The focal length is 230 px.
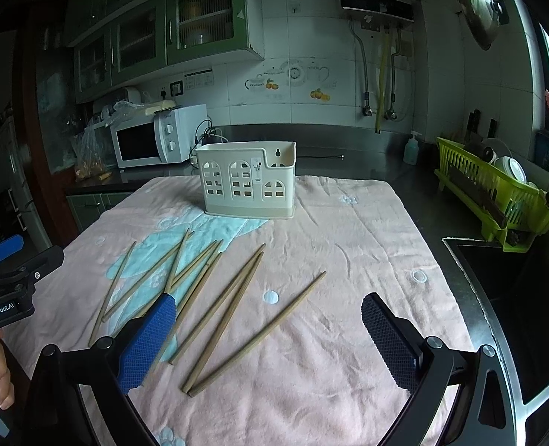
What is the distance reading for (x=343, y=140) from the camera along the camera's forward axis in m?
1.09

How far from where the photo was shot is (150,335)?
7.6cm

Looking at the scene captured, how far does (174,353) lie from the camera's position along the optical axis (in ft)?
0.69

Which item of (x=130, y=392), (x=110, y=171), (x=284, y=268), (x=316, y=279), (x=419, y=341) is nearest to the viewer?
(x=419, y=341)

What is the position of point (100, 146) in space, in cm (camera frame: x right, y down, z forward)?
(-100.8, -45.9, 99.5)

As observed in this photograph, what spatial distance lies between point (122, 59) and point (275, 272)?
122.0cm

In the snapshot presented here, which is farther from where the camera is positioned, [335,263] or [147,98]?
[147,98]

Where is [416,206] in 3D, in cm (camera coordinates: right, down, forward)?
(39.3, -4.9, 54.3)

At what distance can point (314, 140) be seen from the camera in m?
1.11

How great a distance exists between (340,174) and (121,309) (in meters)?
0.71

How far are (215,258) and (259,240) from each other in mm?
83

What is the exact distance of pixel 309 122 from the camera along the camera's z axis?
3.583ft

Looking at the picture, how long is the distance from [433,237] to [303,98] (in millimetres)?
925

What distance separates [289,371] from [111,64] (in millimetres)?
1369

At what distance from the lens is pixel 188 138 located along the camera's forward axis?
0.92 meters

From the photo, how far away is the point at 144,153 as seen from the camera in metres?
0.92

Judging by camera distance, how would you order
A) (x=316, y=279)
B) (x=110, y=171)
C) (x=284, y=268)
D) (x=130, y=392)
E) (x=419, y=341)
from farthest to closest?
(x=110, y=171) > (x=284, y=268) > (x=316, y=279) > (x=130, y=392) > (x=419, y=341)

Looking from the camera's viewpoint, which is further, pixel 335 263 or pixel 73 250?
pixel 73 250

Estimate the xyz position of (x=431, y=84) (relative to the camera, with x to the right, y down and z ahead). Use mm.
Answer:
(727, -644, 721)

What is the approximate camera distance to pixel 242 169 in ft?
1.36

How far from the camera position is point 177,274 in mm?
322

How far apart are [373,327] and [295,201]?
1.453 ft
